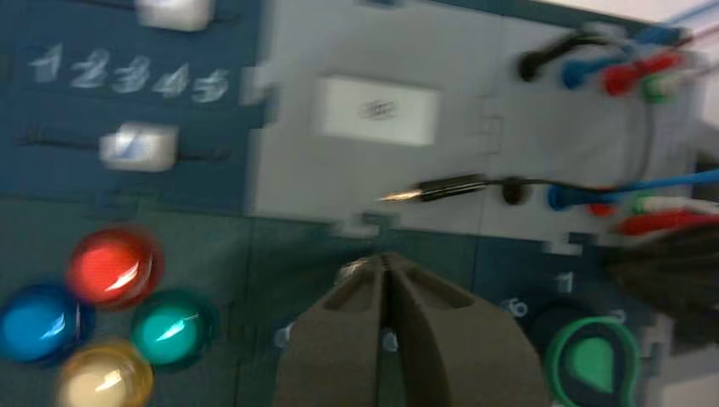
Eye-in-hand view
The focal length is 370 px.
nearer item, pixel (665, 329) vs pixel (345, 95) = pixel (345, 95)
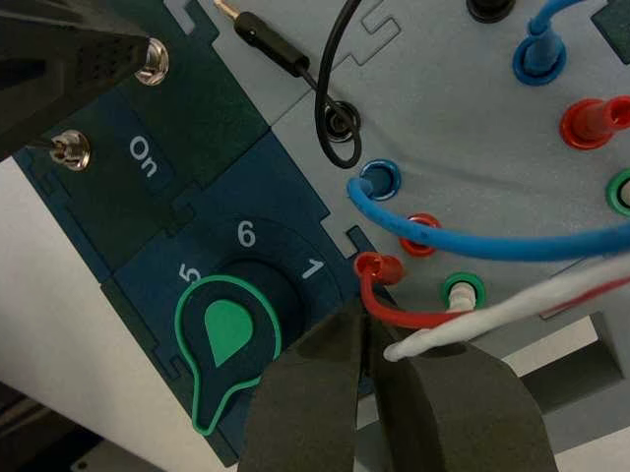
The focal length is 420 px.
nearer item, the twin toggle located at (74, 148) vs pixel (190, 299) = pixel (190, 299)
